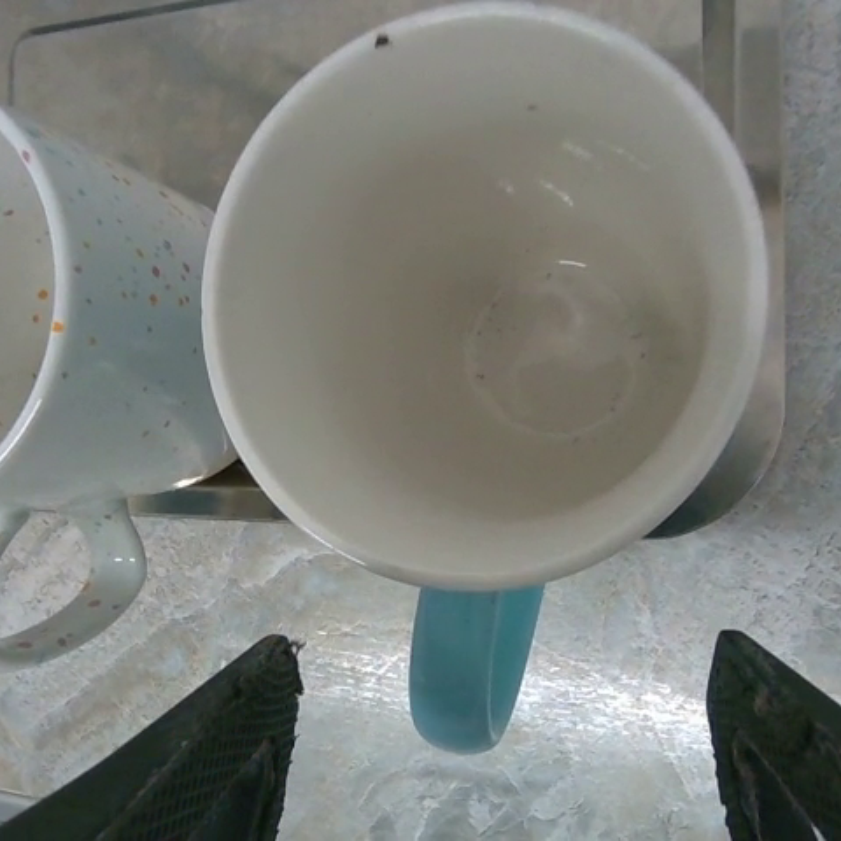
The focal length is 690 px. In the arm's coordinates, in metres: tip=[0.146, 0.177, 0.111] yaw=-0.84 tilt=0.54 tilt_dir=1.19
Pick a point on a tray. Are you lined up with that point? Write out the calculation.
Tray: at (747, 72)
Spot straight below the gripper: (523, 648)
Error right in the image ~ 0.042 m
Error up in the image ~ 0.130 m
Image right, in the arm's axes = (cos(yaw), sin(yaw)) = (cos(-0.84), sin(-0.84)) = (0.667, -0.745)
Image up, in the arm's axes = (-sin(yaw), cos(yaw)) = (0.745, 0.667)
Move = error right * image right + error up * image up = 0.042 * (0.667, -0.745) + 0.130 * (0.745, 0.667) = (0.125, 0.055) m
Target = tip + move = (0.146, 0.177) + (0.125, 0.055) = (0.271, 0.232) m
Distance to move = sqrt(0.125**2 + 0.055**2) = 0.137 m
Lined up (within 0.02 m)? 0.137 >= 0.02, so no
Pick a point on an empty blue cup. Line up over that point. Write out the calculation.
Empty blue cup: at (501, 298)
Spot straight below the gripper: (523, 648)
Error right in the image ~ -0.027 m
Error up in the image ~ 0.072 m
Image right, in the arm's axes = (cos(yaw), sin(yaw)) = (cos(-0.84), sin(-0.84)) = (0.667, -0.745)
Image up, in the arm's axes = (-sin(yaw), cos(yaw)) = (0.745, 0.667)
Move = error right * image right + error up * image up = -0.027 * (0.667, -0.745) + 0.072 * (0.745, 0.667) = (0.036, 0.068) m
Target = tip + move = (0.146, 0.177) + (0.036, 0.068) = (0.182, 0.245) m
Distance to move = sqrt(0.036**2 + 0.068**2) = 0.077 m
Lined up already (within 0.02 m)? 0.077 >= 0.02, so no
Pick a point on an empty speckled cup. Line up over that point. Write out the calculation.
Empty speckled cup: at (28, 298)
Spot straight below the gripper: (523, 648)
Error right in the image ~ -0.165 m
Error up in the image ~ 0.074 m
Image right, in the arm's axes = (cos(yaw), sin(yaw)) = (cos(-0.84), sin(-0.84)) = (0.667, -0.745)
Image up, in the arm's axes = (-sin(yaw), cos(yaw)) = (0.745, 0.667)
Move = error right * image right + error up * image up = -0.165 * (0.667, -0.745) + 0.074 * (0.745, 0.667) = (-0.055, 0.172) m
Target = tip + move = (0.146, 0.177) + (-0.055, 0.172) = (0.091, 0.349) m
Distance to move = sqrt((-0.055)**2 + 0.172**2) = 0.181 m
Lined up already (within 0.02 m)? 0.181 >= 0.02, so no
